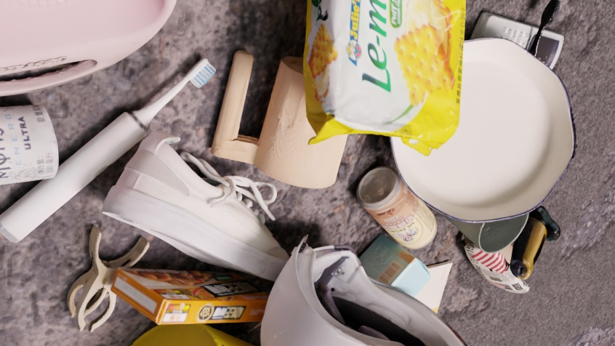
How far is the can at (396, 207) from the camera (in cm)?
80.7
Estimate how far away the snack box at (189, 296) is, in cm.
66.1
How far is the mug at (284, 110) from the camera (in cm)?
63.6
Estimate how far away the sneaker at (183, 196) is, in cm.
64.4
